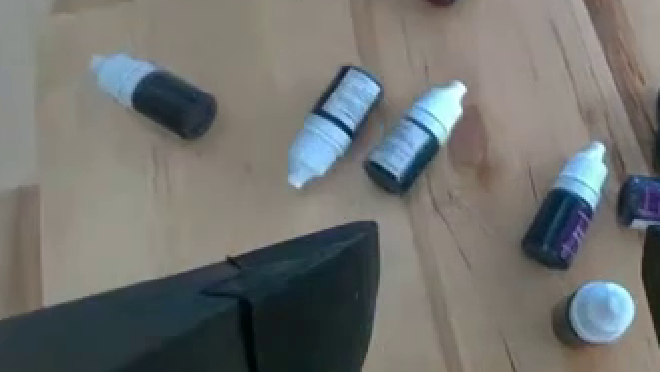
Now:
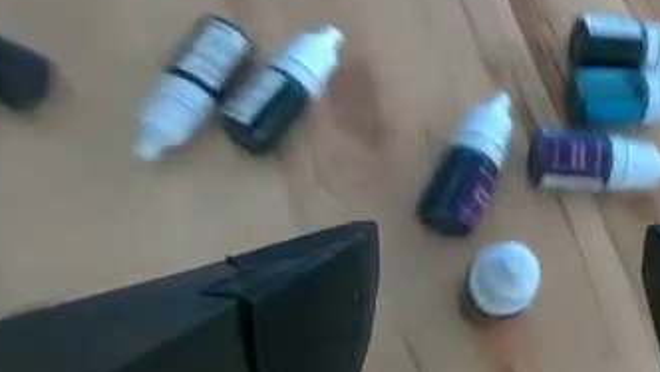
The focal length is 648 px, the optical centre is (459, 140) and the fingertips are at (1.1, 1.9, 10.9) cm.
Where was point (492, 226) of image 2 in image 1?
[587, 262]
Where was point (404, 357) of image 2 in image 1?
out of view
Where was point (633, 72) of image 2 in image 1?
out of view
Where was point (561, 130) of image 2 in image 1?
[650, 177]
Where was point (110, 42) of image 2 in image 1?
[262, 83]
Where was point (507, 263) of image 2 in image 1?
[606, 299]
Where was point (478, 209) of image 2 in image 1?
[575, 246]
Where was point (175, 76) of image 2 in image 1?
[321, 118]
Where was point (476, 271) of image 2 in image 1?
[575, 303]
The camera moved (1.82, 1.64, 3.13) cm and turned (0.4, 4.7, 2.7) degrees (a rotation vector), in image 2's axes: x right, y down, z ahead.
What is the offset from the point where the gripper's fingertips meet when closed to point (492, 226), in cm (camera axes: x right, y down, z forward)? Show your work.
In image 1: (587, 262)
Lens distortion: small
With the camera's turn undone = (587, 262) rotated by (-0.4, -4.7, -2.7) degrees = (538, 260)
Shift in x = 538 - 492 = 46 px
Pixels from centre = 538 - 459 = 79 px
Depth = (focal length × move right - pixels from centre × move ahead) / shift = (648 × 1.82 - 79 × 3.13) / 46 = (1179.36 - 247.27) / 46 = 932.09 / 46 = 20.3 cm
Right of the camera = (x - centre x) × depth / focal length = (492 - 459) × 20.3 / 648 = 1.0 cm
Down from the camera = (y - centre y) × depth / focal length = (226 - 140) × 20.3 / 648 = 2.7 cm
Offset = (right, down, depth) - fingertips = (1.0, 2.7, 20.3) - (1.1, 1.9, 10.9) = (-0.1, 0.8, 9.4) cm
Between the fingers? no
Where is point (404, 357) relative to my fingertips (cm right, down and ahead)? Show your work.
In image 1: out of view, so can't triangulate
Estimated depth ≈ 19.0 cm
Right of the camera = (x - centre x) × depth / focal length = (404 - 459) × 19.0 / 648 = -1.6 cm
Down from the camera = (y - centre y) × depth / focal length = (357 - 140) × 19.0 / 648 = 6.4 cm
Offset = (right, down, depth) - fingertips = (-1.6, 6.4, 19.0) - (1.1, 1.9, 10.9) = (-2.7, 4.5, 8.1) cm
Between the fingers? no
